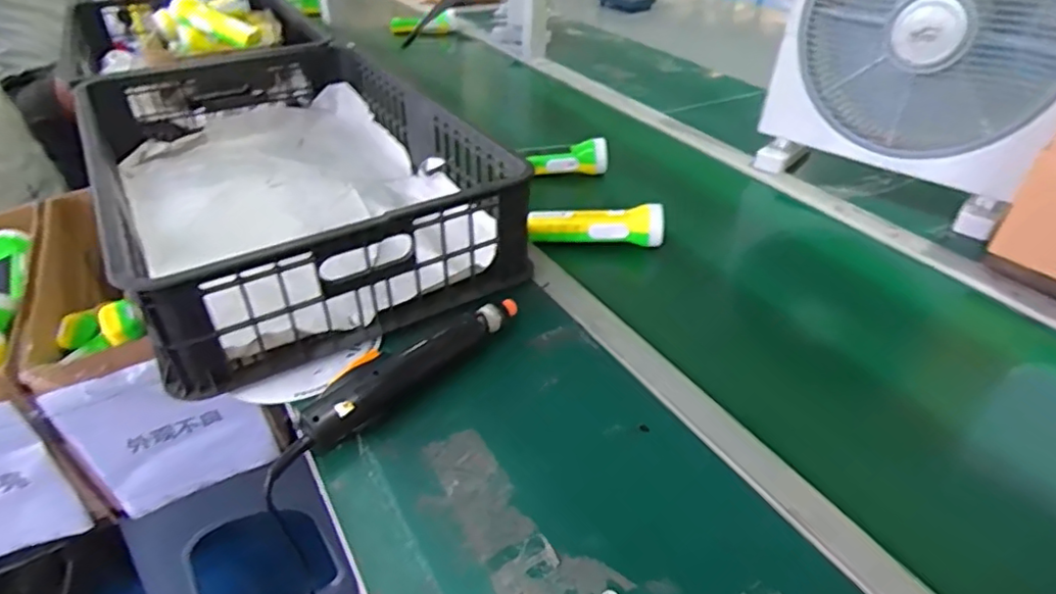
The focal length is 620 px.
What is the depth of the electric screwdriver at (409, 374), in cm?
58.8
